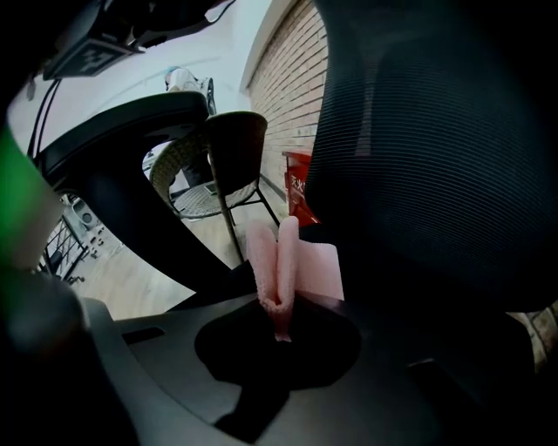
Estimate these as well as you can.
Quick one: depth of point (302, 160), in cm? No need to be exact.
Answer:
Roughly 40 cm.
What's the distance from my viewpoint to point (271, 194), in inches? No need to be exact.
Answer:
The depth is 56 in.
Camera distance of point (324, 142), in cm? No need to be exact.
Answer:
I'd estimate 12 cm.
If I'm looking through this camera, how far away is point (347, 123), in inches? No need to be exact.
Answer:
The camera is 4 in from point (347, 123).
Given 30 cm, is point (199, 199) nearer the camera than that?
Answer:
No
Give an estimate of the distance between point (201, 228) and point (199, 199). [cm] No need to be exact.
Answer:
Close to 54 cm.
